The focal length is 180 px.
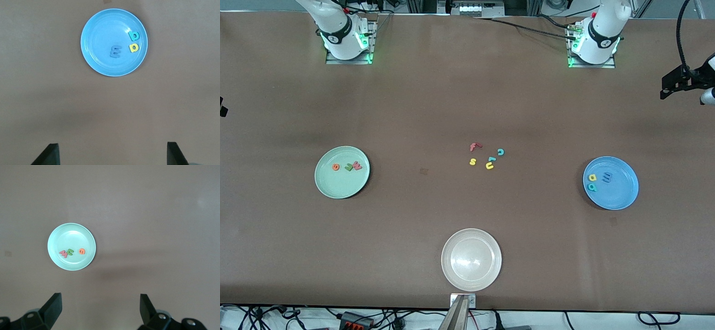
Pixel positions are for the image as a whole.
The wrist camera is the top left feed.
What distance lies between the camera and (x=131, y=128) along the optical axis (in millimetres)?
614

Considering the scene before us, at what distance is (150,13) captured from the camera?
0.53 meters

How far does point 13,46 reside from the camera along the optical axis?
0.58 meters

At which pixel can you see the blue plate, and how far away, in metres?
[98,33], 0.548 metres

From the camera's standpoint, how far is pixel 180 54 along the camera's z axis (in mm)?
552

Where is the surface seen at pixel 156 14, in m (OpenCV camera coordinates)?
(0.138, -0.204, 0.532)

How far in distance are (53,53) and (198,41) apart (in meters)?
0.45

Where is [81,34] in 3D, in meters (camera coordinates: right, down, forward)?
(-0.080, -0.140, 0.532)

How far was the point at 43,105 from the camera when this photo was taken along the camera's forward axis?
0.61 metres

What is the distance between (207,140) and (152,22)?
443 mm

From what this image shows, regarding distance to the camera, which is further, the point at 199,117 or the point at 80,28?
the point at 199,117

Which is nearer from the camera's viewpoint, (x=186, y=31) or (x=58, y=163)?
(x=58, y=163)

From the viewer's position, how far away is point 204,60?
551 millimetres

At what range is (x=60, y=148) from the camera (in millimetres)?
645

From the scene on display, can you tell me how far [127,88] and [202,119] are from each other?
0.28 meters

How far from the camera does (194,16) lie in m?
0.53

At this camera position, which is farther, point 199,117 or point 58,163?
point 199,117

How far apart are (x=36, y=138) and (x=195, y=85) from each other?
559 mm
